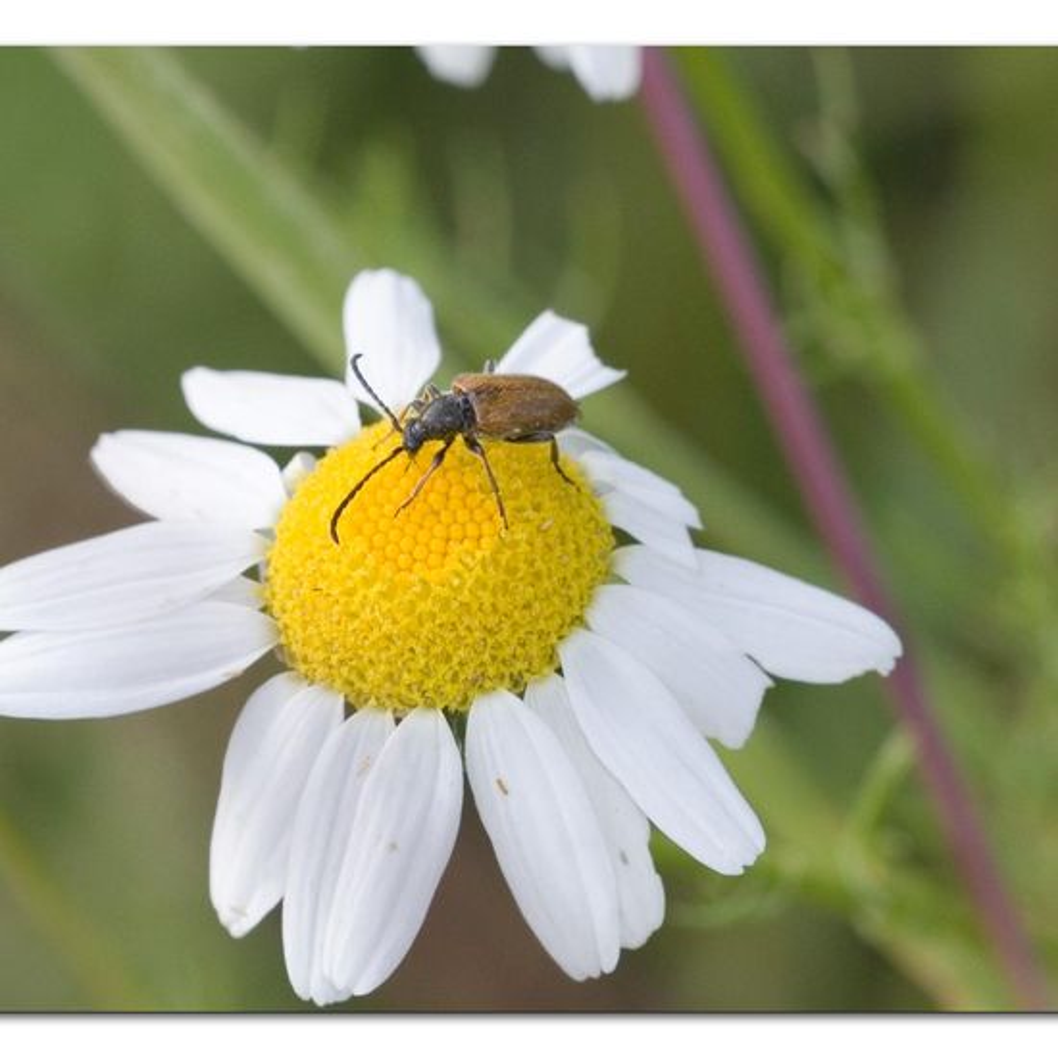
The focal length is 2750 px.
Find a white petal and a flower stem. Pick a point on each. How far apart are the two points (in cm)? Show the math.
White petal: pixel (326, 845), depth ≈ 7.6 cm
Flower stem: pixel (828, 495), depth ≈ 9.3 cm
Offset in the image plane ≈ 1.9 cm
Depth offset = 9.3 − 7.6 = 1.7 cm
Total distance = √(offset in the image plane² + depth offset²) = √(1.9² + 1.7²) = 2.5 cm
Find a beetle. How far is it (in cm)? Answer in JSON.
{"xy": [472, 424], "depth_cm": 7.9}
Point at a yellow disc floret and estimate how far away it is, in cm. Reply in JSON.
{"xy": [435, 574], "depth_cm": 7.6}
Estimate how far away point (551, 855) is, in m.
0.07
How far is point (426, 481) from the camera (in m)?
0.08
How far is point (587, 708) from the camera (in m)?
0.07
